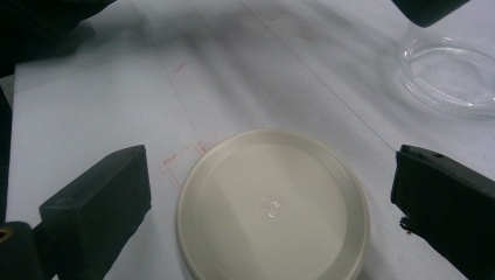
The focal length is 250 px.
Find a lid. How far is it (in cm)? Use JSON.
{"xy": [273, 218], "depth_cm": 10.4}
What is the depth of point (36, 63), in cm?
20.4
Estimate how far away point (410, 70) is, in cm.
17.6
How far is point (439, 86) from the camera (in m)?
0.165
